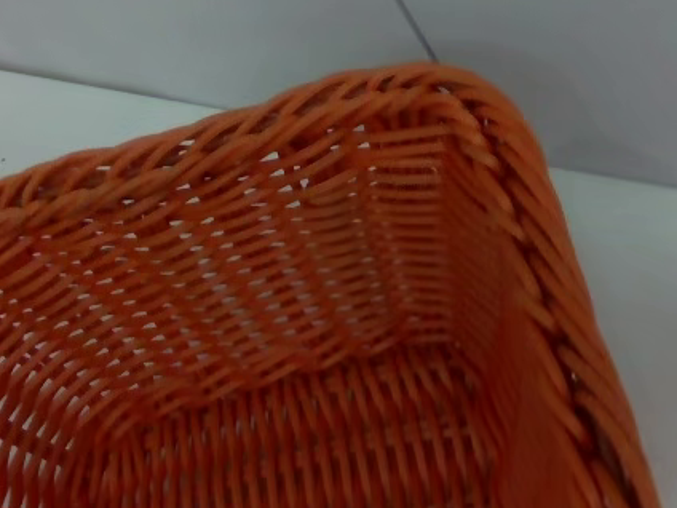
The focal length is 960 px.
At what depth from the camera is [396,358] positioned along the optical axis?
0.361 metres

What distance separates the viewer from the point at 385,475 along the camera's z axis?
33.5 centimetres

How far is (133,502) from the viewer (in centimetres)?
37.5

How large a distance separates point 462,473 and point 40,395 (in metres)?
0.159

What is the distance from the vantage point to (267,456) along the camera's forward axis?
361 millimetres

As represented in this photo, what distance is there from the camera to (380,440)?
0.344 meters

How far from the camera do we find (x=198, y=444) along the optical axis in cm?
37.7

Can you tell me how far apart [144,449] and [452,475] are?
5.07 inches

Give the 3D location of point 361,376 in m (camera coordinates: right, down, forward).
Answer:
(0.009, 0.046, 0.363)

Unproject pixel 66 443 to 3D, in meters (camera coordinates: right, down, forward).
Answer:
(-0.104, 0.073, 0.382)

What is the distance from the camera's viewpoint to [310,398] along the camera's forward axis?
0.367 m

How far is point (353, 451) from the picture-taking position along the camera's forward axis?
0.347 metres

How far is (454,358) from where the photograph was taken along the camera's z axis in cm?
34.9

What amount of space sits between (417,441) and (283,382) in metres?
0.064

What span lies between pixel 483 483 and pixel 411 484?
0.025 m

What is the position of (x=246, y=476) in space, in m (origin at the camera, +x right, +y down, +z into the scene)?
(-0.033, 0.081, 0.360)
